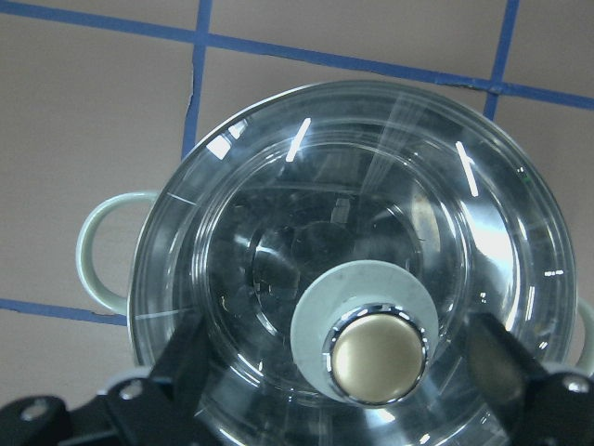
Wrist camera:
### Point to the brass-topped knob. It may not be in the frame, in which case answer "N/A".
(376, 348)

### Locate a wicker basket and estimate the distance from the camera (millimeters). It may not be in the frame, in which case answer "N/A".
N/A

